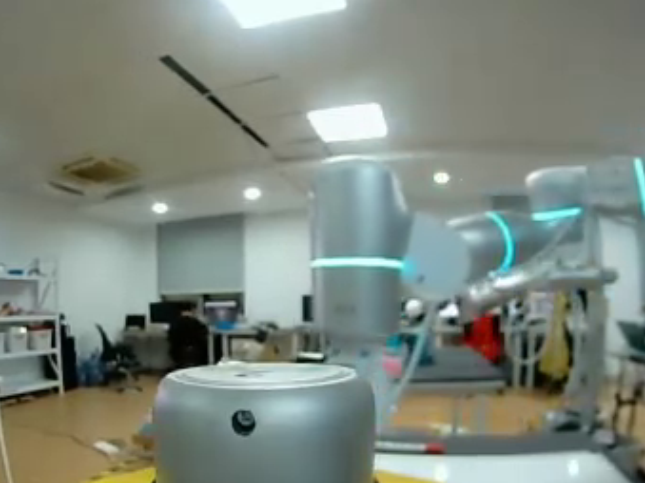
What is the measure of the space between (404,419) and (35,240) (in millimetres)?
4614

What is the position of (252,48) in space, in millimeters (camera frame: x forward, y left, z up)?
(2315, 403, 1232)

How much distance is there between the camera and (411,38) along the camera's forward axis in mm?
2266

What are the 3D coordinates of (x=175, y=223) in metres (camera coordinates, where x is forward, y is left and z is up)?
(5.676, 2.138, 0.303)

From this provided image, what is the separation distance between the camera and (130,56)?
2149mm

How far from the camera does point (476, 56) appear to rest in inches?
93.82

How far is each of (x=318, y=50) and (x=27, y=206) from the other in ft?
13.086

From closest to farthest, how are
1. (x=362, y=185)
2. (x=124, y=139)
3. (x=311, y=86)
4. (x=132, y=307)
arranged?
(x=362, y=185)
(x=311, y=86)
(x=124, y=139)
(x=132, y=307)

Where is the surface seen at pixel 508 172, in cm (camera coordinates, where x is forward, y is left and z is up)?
(433.3, -218.0, 86.4)

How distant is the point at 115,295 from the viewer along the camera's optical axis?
5168 millimetres

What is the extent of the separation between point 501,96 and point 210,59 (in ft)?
7.135

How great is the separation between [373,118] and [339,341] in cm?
319.4

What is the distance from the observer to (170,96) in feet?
8.920

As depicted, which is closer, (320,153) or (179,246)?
(320,153)

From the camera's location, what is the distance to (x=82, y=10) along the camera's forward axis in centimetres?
162.9

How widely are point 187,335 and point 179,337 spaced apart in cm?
11.3

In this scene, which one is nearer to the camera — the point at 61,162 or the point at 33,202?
the point at 61,162

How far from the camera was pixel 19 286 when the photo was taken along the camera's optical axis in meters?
3.865

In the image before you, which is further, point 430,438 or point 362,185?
point 430,438

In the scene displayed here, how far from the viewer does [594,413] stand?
5.981 ft

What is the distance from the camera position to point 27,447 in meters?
2.088

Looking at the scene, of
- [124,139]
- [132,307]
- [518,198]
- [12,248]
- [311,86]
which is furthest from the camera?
[132,307]

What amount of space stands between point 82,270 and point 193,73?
11.716ft
